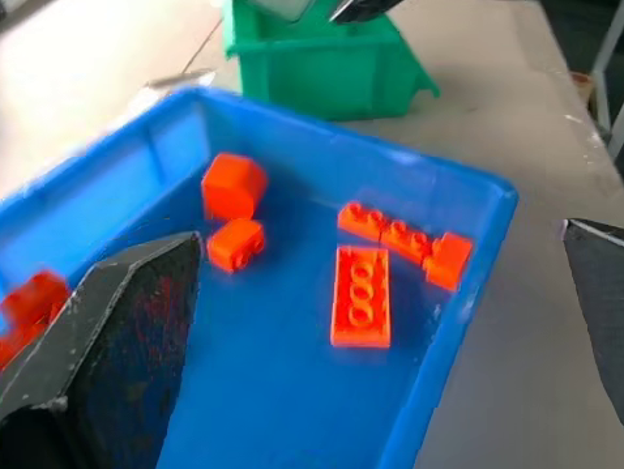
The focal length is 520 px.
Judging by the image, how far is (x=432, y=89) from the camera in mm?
403

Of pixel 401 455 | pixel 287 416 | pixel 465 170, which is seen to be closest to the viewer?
pixel 401 455

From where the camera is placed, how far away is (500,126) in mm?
416

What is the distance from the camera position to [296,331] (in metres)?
0.267

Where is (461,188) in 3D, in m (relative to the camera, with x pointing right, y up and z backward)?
(0.082, 0.025, -0.278)

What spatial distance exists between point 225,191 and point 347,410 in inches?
5.67

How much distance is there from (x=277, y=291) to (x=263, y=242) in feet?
0.108

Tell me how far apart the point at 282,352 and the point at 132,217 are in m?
0.137

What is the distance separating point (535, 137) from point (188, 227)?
11.01 inches

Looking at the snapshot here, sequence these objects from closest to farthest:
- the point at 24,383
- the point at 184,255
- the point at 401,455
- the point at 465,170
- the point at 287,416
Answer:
the point at 24,383 < the point at 184,255 < the point at 401,455 < the point at 287,416 < the point at 465,170

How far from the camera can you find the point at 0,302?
10.29 inches

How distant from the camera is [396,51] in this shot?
37.1cm

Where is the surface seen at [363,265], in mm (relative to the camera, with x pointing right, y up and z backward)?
(28, -17, -282)

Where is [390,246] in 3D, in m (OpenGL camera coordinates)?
(0.047, -0.007, -0.303)

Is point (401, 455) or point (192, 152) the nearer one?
point (401, 455)

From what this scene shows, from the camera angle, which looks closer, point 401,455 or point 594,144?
point 401,455

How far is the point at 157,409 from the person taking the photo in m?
0.077

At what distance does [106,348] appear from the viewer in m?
0.064

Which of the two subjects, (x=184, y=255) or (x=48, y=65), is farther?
(x=48, y=65)

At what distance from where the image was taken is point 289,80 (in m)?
0.379

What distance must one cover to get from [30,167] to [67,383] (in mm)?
364

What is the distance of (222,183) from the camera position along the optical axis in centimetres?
30.6

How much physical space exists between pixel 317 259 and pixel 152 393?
22.9 cm
